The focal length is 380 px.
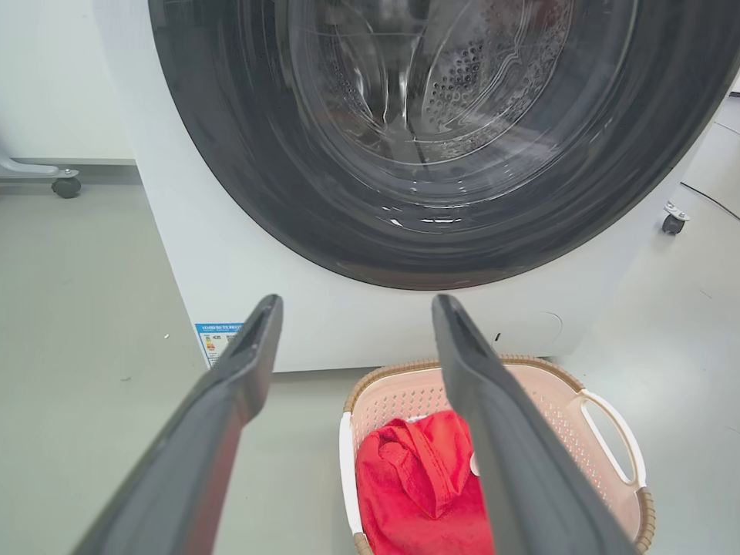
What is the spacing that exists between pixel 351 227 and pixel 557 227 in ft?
0.722

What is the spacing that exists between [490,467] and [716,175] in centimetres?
193.9

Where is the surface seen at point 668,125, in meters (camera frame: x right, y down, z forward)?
(0.276, -0.141, 0.352)

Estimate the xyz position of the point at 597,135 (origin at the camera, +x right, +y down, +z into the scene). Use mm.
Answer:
(216, -135, 365)

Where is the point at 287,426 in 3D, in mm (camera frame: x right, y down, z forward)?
(-106, 192, 473)

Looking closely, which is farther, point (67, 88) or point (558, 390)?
point (67, 88)

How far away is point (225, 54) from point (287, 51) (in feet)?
0.169

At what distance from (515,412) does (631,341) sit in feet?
2.485

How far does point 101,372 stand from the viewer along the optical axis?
473 mm

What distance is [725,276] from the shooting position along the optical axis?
901 mm

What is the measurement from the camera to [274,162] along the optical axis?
13.74 inches

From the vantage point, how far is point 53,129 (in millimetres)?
793

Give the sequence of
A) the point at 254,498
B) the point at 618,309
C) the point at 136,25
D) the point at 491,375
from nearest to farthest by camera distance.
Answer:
the point at 491,375 < the point at 136,25 < the point at 254,498 < the point at 618,309

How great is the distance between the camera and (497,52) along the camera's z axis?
369 millimetres

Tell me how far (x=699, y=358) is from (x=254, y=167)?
0.809 m

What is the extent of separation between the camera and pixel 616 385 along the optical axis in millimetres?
597

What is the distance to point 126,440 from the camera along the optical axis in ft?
1.356

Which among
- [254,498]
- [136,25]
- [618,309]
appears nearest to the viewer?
[136,25]

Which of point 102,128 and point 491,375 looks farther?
point 102,128

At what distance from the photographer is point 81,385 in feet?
1.495

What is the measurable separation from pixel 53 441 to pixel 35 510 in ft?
0.253

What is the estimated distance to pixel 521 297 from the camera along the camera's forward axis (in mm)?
530

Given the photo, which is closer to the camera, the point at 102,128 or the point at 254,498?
the point at 254,498
